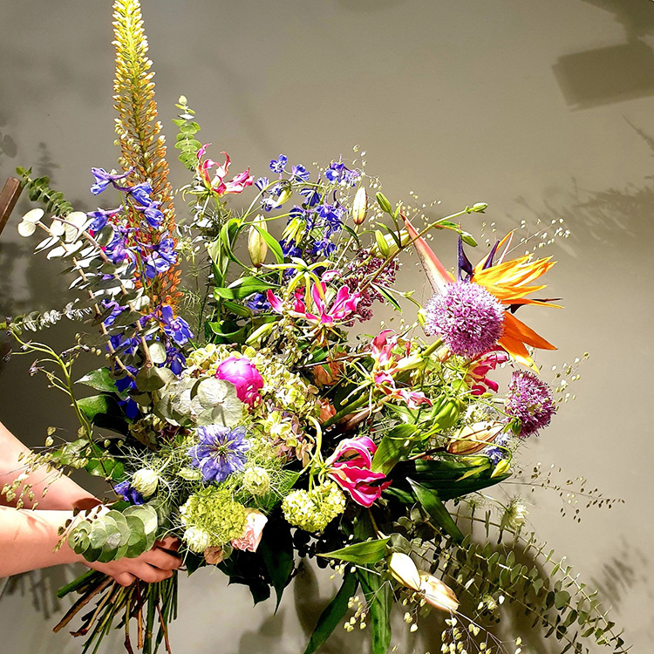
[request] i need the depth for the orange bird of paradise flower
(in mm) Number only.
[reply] 922
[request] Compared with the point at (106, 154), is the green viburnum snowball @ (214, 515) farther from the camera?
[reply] No.
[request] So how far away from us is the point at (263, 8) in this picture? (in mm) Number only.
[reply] 1399
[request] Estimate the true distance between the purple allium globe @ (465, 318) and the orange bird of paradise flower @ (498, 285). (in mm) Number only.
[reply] 62
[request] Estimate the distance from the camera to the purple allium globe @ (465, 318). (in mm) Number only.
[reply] 883
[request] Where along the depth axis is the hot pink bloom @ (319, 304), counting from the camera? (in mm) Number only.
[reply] 981
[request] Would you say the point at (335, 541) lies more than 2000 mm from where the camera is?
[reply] No.
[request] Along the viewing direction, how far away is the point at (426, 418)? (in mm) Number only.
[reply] 986
